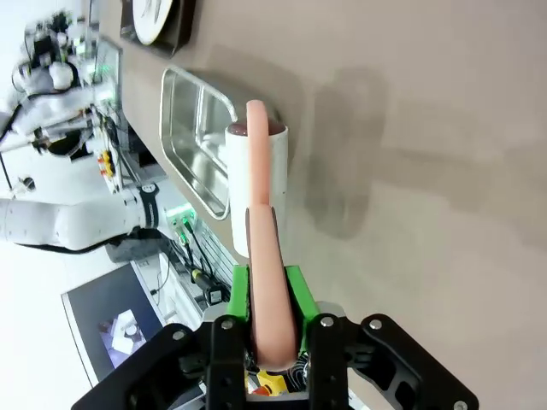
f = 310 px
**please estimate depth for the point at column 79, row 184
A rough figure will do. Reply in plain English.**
It's about 3345 millimetres away.

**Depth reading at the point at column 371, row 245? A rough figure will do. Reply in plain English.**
Looks like 245 millimetres.

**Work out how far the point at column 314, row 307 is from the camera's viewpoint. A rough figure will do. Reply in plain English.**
Its depth is about 120 millimetres.

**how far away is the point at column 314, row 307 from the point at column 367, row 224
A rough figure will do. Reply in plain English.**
Estimated: 138 millimetres.

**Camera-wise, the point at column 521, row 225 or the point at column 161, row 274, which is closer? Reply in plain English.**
I'd say the point at column 521, row 225.

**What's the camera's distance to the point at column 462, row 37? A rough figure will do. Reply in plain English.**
142 millimetres, roughly.

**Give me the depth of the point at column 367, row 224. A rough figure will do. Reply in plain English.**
Roughly 242 millimetres.

